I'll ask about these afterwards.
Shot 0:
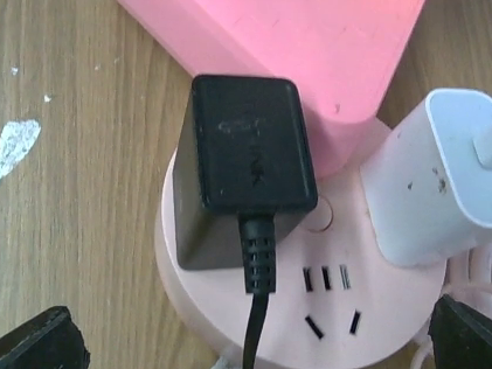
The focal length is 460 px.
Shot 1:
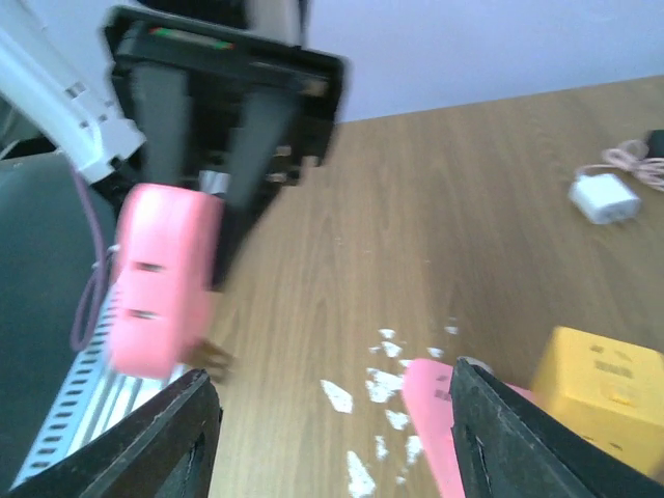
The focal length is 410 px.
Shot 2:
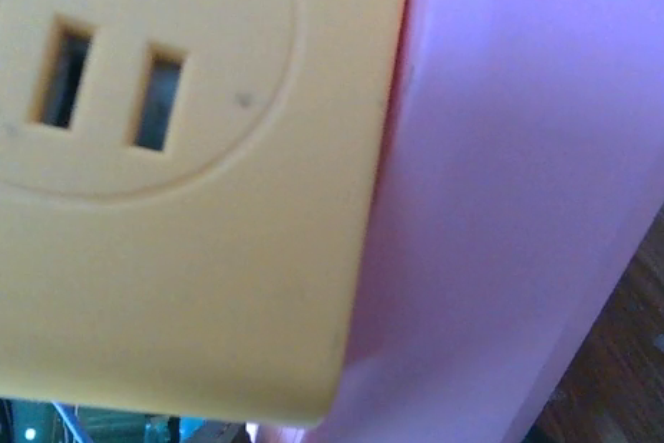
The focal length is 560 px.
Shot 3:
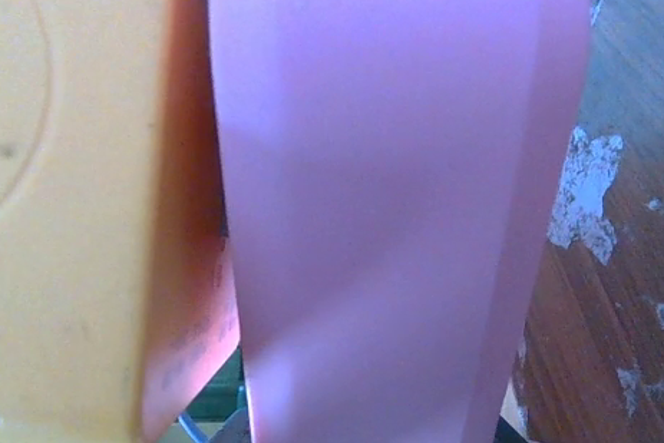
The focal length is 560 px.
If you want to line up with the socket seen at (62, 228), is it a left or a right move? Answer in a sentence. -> Relative to the end effector, the socket seen at (62, 228) falls on the left.
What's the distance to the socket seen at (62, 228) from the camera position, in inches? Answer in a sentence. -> The socket seen at (62, 228) sits 1.7 inches from the camera.
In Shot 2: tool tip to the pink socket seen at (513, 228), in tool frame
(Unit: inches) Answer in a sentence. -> The arm brings its fingertips to the pink socket seen at (513, 228) by translating the gripper 0.6 inches right, 1.9 inches up and 0.7 inches back.
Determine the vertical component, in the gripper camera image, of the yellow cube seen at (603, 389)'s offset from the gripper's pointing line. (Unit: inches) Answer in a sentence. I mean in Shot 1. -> The gripper-frame vertical offset from the gripper line to the yellow cube seen at (603, 389) comes out to 3.7 inches down.
